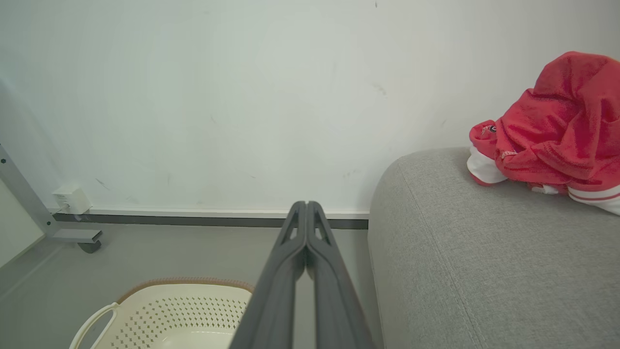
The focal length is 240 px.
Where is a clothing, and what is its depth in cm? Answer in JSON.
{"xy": [557, 126], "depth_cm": 24.6}
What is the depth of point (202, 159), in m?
0.691
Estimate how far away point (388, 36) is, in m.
0.479
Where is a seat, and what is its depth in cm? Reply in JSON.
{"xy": [484, 251], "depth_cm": 24.1}
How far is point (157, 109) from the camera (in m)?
0.620
